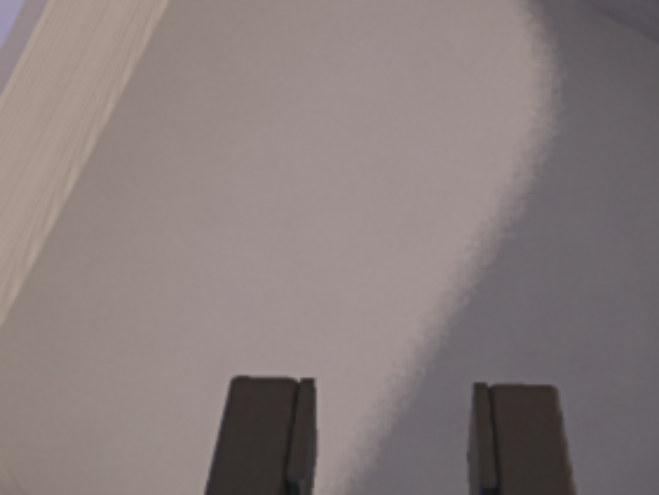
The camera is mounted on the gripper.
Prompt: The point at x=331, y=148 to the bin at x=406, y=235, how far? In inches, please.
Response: That's roughly 1.6 in.

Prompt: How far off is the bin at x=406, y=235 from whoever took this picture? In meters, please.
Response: About 0.342 m from the camera.

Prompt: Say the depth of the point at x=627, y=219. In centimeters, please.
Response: It's 32.6 cm away.

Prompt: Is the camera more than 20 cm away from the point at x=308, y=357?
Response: yes

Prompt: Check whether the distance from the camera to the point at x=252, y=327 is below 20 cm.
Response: no

